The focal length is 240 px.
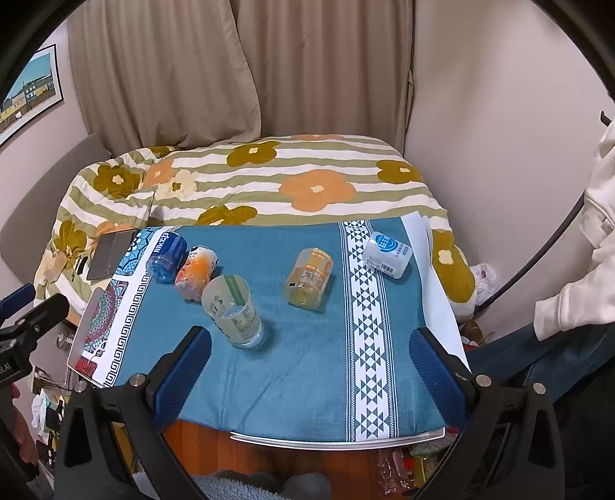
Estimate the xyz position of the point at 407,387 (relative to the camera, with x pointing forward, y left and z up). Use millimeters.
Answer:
(282, -142, -178)

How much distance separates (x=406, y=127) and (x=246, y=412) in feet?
5.145

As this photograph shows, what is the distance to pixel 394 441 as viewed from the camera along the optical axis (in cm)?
23.0

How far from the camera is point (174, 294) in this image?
1.301 feet

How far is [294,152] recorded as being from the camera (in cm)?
106.3

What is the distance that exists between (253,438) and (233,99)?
1.476m

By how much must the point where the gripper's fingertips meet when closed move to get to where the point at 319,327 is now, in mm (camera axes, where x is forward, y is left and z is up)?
(224, -16, -63)

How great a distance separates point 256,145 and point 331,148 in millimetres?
398

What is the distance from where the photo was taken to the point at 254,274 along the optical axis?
0.421 meters

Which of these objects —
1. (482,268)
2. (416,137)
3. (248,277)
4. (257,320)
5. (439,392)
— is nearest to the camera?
(439,392)

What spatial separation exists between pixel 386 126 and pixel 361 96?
26.8 centimetres

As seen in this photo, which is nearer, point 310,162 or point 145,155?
point 310,162

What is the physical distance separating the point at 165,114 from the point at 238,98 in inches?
21.46

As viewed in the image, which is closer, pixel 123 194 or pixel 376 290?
pixel 376 290

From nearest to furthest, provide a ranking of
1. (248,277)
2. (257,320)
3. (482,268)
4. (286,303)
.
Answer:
(257,320) < (286,303) < (248,277) < (482,268)

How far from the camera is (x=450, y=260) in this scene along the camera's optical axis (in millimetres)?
557

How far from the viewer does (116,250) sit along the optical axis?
73.0 cm

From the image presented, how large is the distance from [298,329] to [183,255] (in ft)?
0.913

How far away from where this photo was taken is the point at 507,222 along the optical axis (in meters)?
0.577

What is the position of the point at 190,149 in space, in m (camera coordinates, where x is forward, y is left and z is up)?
(1.360, 0.816, 0.785)

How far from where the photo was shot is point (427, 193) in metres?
0.803

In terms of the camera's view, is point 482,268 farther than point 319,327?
Yes

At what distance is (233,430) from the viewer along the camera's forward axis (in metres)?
0.249

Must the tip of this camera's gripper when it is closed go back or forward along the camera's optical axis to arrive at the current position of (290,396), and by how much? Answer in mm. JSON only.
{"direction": "forward", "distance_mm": 156}

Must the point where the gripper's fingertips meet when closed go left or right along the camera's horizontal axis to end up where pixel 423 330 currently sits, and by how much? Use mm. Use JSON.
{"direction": "right", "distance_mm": 55}

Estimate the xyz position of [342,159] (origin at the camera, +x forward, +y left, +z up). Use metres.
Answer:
(1.032, -0.161, 0.481)

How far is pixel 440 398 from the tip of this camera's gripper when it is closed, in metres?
0.079
